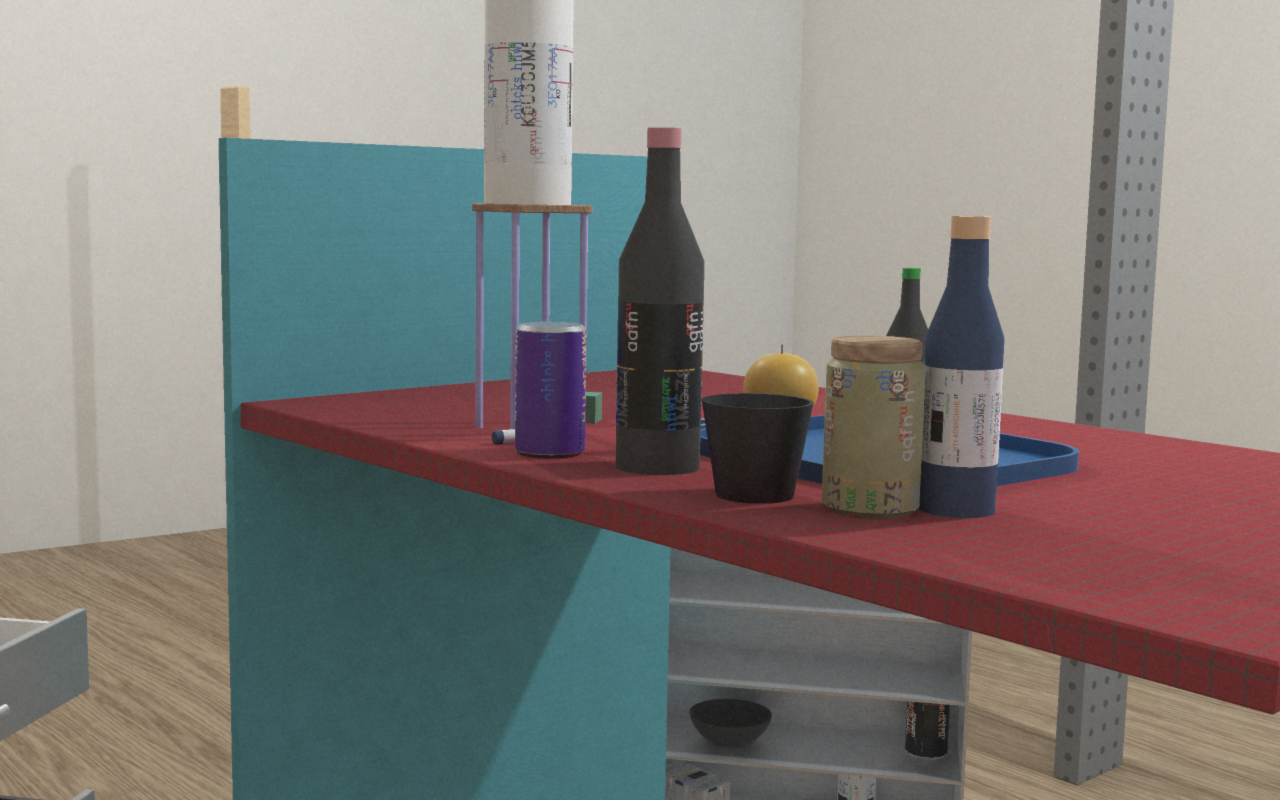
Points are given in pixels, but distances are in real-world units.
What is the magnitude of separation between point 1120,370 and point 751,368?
1380 mm

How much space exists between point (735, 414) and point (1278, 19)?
370.0cm

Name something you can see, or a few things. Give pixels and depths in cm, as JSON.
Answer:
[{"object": "jar", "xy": [873, 427], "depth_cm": 108.8}, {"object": "can", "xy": [550, 389], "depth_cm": 132.0}]

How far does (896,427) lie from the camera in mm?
1089

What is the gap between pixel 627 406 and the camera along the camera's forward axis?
126.7 centimetres

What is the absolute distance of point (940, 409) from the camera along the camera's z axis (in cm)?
111.1

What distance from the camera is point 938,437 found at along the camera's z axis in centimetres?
111.4

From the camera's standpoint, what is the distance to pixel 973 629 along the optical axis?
0.918 meters

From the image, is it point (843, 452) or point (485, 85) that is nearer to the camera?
point (843, 452)

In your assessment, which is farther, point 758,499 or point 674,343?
point 674,343

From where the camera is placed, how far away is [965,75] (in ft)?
16.988

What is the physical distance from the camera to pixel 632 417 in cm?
126.4

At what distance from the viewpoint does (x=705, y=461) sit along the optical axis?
133.4cm

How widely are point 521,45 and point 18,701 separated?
37.53 inches

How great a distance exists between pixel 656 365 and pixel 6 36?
3643mm

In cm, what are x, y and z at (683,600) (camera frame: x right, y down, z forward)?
(7.5, 34.5, 248.0)

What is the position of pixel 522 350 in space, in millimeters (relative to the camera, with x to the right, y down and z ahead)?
(-108, -46, 1326)

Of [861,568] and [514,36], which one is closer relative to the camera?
[861,568]
